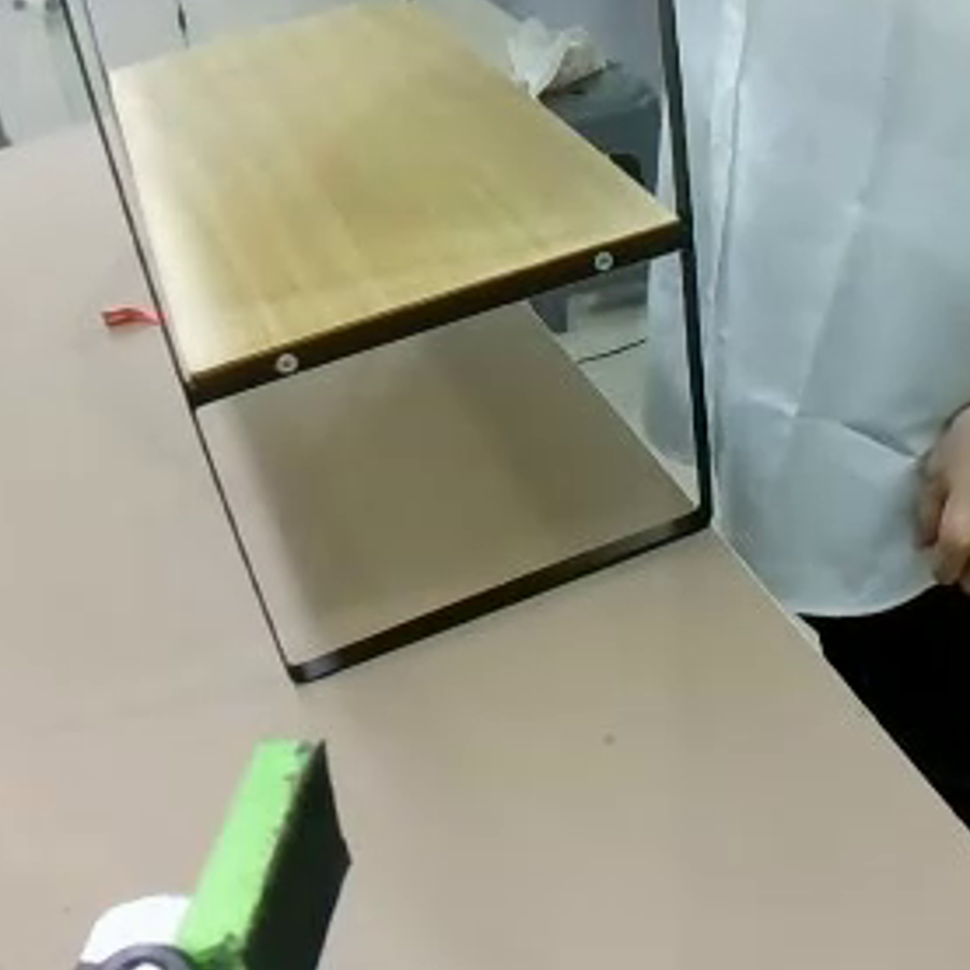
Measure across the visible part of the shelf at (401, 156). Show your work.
Real size ≈ 20.0 cm
Opposite edges: (140, 243), (546, 109)
Size in pixels = sqrt((546 - 140)^2 + (243 - 109)^2) = 428 px
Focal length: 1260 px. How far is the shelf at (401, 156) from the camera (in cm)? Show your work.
Depth = focal length * real size / size in pixels = 1260 * 20.0 / 428 = 58.9 cm
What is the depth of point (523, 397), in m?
0.69
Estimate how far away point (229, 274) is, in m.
0.50
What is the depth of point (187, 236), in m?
0.53
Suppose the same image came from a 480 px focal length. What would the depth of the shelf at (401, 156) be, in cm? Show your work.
Depth = focal length * real size / size in pixels = 480 * 20.0 / 428 = 22.4 cm
